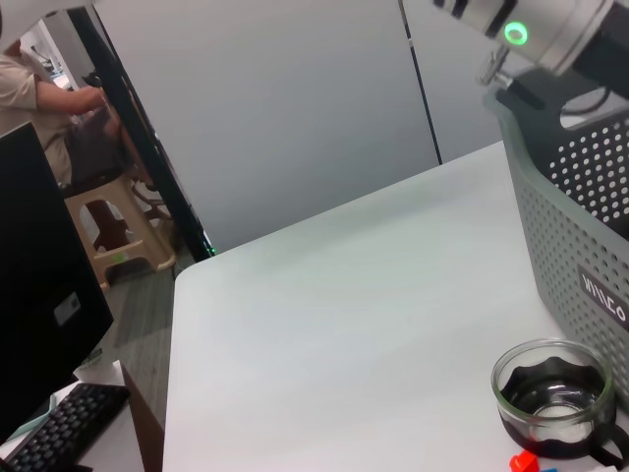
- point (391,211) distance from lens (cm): 75.4
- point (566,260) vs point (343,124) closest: point (566,260)
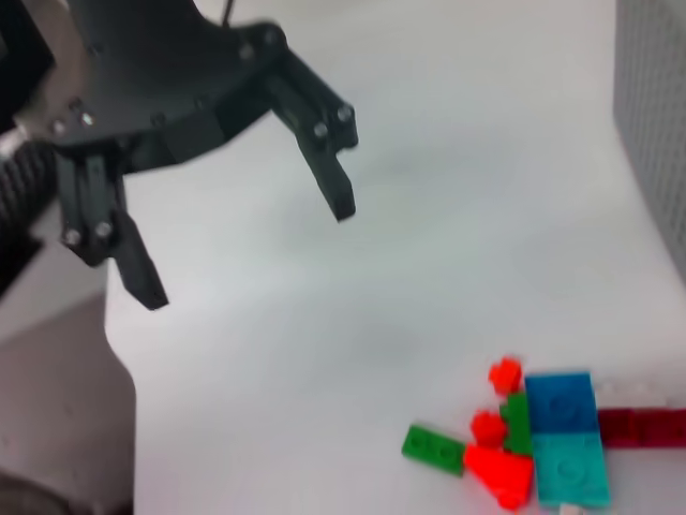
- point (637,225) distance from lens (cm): 37.3
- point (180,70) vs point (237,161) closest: point (180,70)
